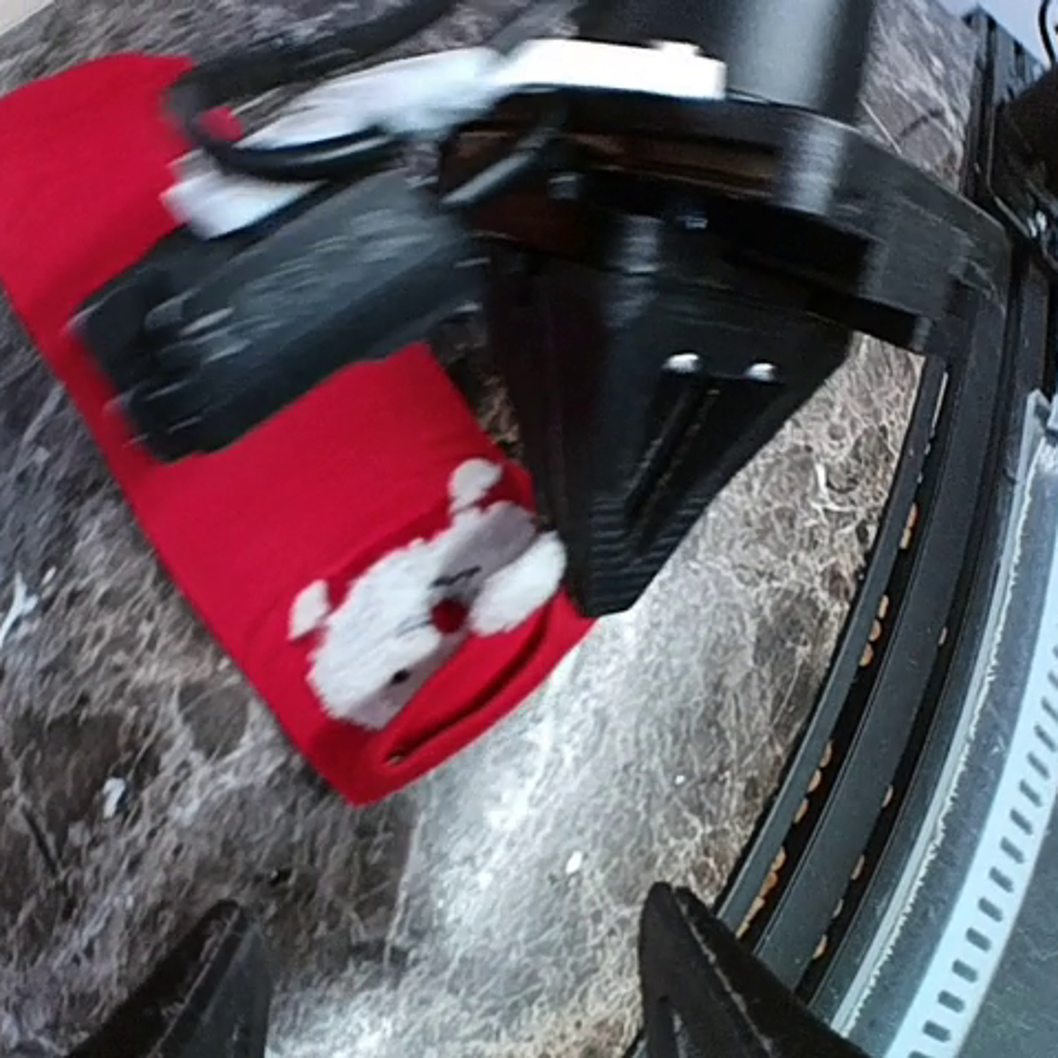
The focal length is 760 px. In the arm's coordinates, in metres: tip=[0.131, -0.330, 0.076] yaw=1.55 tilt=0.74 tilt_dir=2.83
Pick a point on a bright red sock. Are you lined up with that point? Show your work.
Bright red sock: at (276, 530)
Going straight down, the gripper lands at: (373, 857)
Offset right in the image ≈ -0.022 m
Offset up in the image ≈ 0.070 m
Image right, in the arm's axes = (cos(yaw), sin(yaw)) = (cos(1.55), sin(1.55)) = (0.021, 1.000)
Image up, in the arm's axes = (-sin(yaw), cos(yaw)) = (-1.000, 0.021)
Move = offset right × image right + offset up × image up = -0.022 × (0.021, 1.000) + 0.070 × (-1.000, 0.021) = (-0.070, -0.021) m
Target = tip + move = (0.131, -0.330) + (-0.070, -0.021) = (0.061, -0.351) m
Length of the move = √((-0.070)² + (-0.021)²) = 0.073 m
Lined up (within 0.02 m)? 0.073 ≥ 0.02, so no
